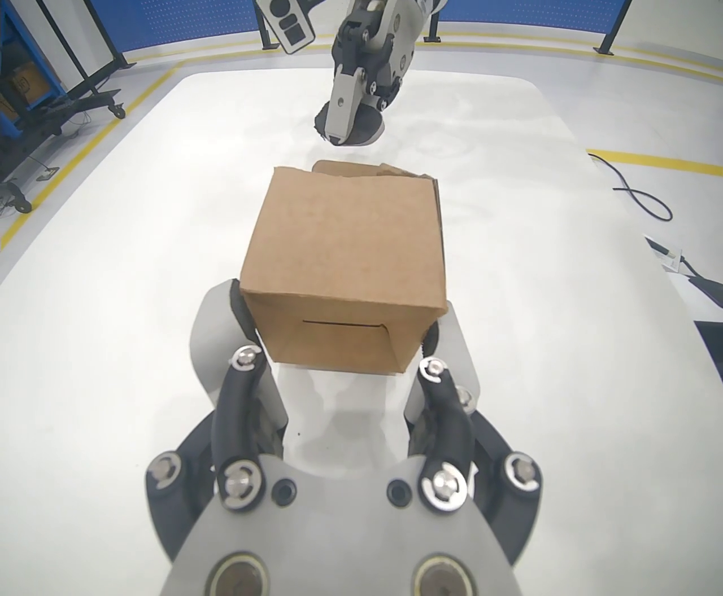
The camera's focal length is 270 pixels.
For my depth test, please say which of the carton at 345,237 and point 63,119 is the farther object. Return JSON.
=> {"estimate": "point 63,119"}
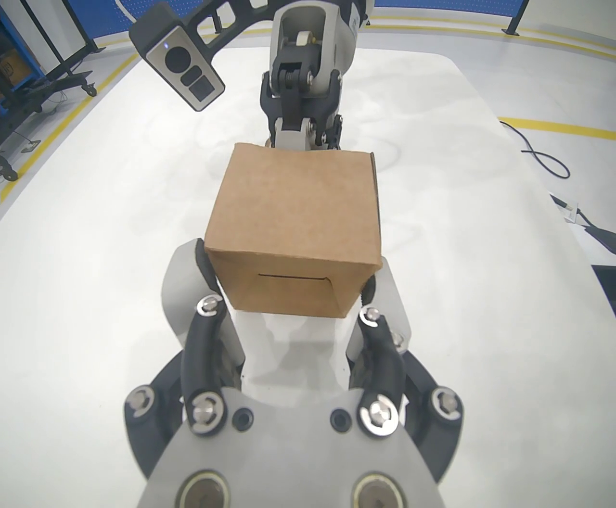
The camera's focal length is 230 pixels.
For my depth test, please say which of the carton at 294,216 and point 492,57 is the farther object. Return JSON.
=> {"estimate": "point 492,57"}
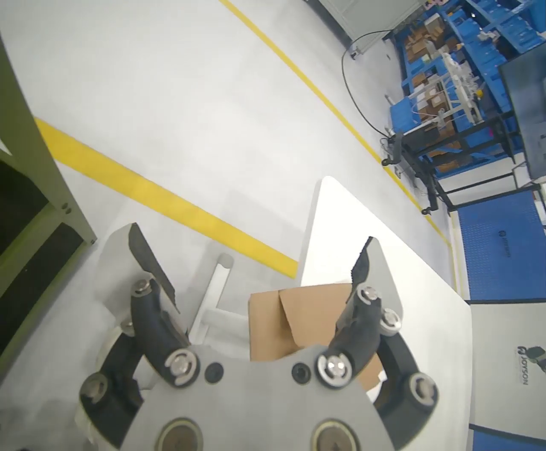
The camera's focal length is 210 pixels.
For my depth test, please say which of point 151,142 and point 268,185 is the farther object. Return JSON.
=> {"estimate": "point 268,185"}
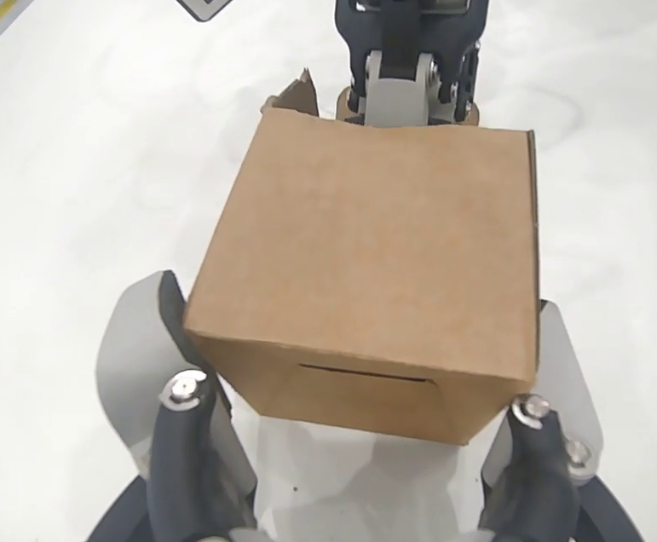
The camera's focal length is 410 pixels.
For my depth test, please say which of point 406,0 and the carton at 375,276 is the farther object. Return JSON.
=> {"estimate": "point 406,0"}
